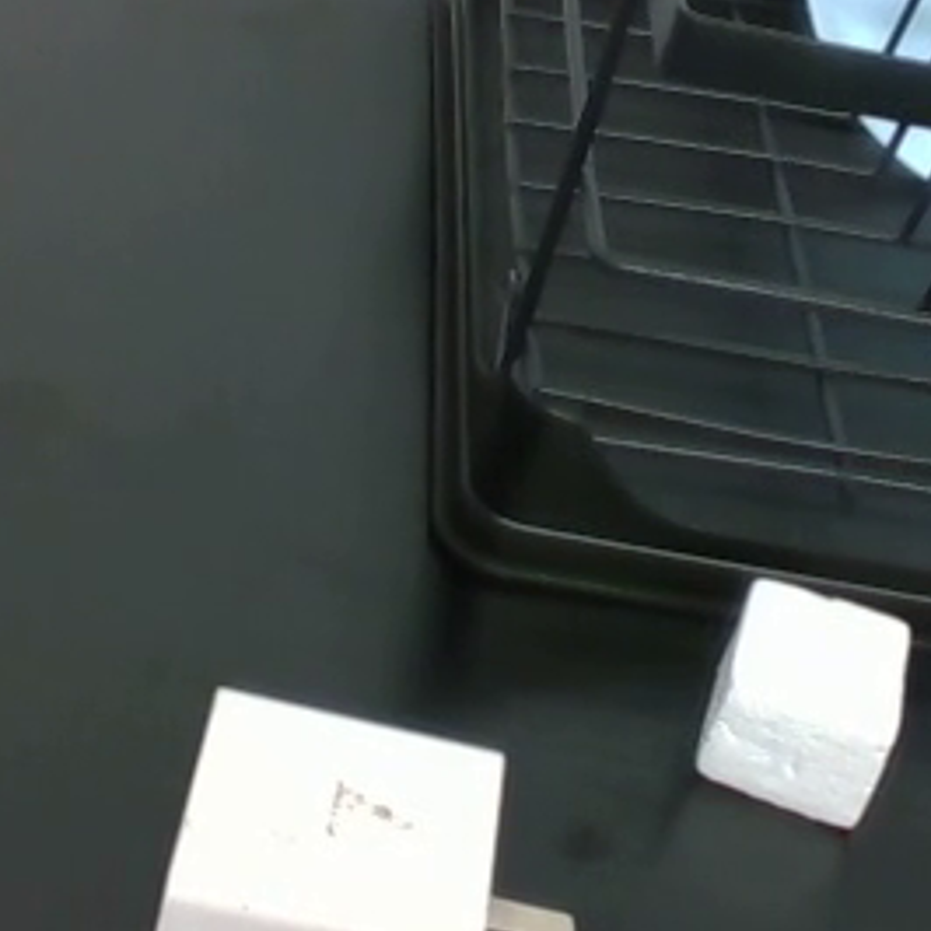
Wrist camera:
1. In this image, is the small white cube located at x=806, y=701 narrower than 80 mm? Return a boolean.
True
